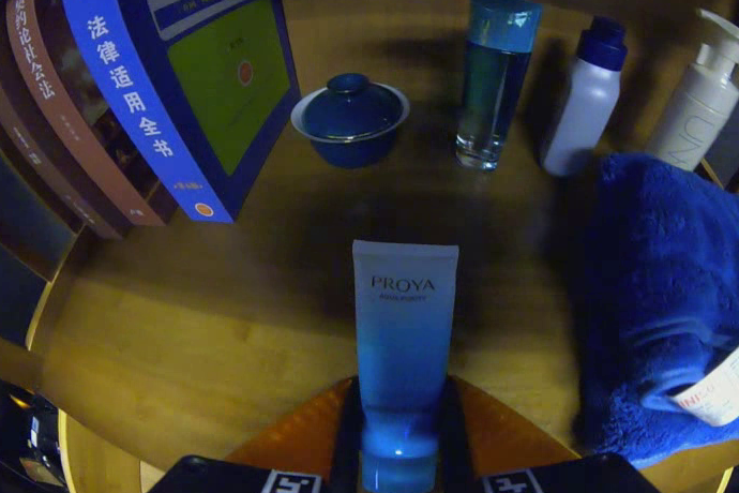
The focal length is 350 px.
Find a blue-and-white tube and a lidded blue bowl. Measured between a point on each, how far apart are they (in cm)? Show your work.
Blue-and-white tube: pixel (403, 353), depth ≈ 10.9 cm
Lidded blue bowl: pixel (351, 118), depth ≈ 18.8 cm
Gap across the image ≈ 12.8 cm
Depth gap = 18.8 - 10.9 = 7.9 cm
Straight-line distance = √(gap across the image² + depth gap²) = √(12.8² + 7.9²) = 15.0 cm
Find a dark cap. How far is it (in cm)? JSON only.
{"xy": [604, 45], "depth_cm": 13.9}
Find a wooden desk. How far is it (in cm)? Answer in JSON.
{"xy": [193, 331], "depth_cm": 16.6}
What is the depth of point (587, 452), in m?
0.123
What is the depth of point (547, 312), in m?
0.173
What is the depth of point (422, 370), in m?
0.110
